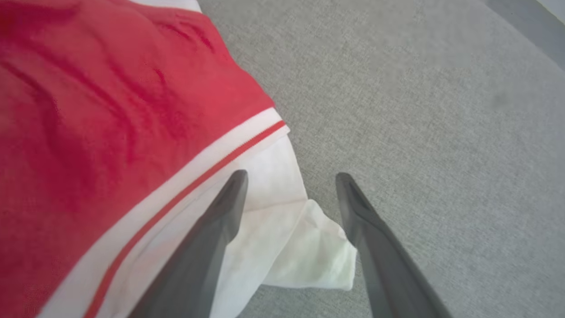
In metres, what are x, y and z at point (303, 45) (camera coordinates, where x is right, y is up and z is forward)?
(0.013, 0.072, 0.141)

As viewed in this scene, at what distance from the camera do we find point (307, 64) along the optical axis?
0.139 m

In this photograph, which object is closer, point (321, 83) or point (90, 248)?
point (90, 248)

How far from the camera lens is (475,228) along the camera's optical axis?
142 mm

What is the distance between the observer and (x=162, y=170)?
4.09 inches

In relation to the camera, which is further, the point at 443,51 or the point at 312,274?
the point at 443,51

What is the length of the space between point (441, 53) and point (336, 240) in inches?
6.18

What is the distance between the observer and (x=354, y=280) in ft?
0.418

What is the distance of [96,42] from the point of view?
10.2cm

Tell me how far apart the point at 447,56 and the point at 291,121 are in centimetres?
13.3

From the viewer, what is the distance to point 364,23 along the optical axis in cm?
15.2

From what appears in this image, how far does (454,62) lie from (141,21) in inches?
8.11

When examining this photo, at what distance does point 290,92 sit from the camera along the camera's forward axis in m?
0.134

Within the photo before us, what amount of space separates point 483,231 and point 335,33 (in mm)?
164

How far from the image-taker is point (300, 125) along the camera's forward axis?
0.133m

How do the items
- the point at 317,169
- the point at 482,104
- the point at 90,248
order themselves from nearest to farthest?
the point at 90,248 < the point at 317,169 < the point at 482,104

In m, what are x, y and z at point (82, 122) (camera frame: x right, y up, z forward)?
(-0.090, 0.017, 0.097)

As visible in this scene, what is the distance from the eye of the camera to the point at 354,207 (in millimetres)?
85

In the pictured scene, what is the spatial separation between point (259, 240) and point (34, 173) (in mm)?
103

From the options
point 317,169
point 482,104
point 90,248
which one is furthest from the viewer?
point 482,104

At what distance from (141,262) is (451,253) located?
0.174 meters

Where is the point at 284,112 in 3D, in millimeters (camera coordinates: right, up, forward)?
(2, 28, 132)

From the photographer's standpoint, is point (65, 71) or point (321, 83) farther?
point (321, 83)
